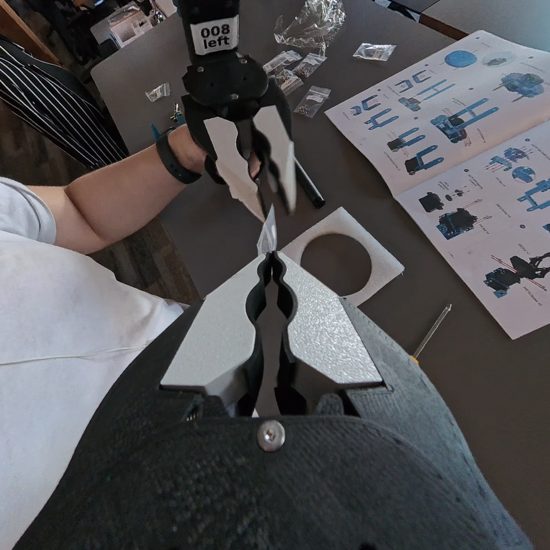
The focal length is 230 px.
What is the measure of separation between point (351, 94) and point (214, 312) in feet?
1.55

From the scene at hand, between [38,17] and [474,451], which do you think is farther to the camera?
[38,17]

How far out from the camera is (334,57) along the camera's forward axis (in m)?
0.43

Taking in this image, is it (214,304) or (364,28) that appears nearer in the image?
(214,304)

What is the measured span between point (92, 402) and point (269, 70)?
23.12 inches

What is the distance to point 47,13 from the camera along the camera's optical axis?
1.84m

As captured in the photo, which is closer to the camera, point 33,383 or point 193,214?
point 33,383

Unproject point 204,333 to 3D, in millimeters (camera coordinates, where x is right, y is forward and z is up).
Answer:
(-25, 80, -20)

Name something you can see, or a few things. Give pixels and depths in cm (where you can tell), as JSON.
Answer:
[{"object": "open instruction sheet", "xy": [446, 149], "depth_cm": 31.6}, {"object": "small clear plastic bag", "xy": [267, 235]}, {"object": "black tube", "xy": [309, 187], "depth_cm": 33.9}, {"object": "dark table", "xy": [208, 226], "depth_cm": 37.3}]

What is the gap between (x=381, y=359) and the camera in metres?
0.07

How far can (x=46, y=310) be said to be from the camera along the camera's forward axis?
20.1 cm

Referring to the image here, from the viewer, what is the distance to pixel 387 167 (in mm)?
326

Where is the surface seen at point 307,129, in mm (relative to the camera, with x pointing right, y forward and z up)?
(55, 394, 249)

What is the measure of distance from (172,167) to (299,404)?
1.102 feet

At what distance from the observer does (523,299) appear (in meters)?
0.25

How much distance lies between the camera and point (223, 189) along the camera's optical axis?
15.36 inches

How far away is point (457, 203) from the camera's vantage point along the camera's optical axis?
29.8 centimetres

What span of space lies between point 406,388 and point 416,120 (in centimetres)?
41.8
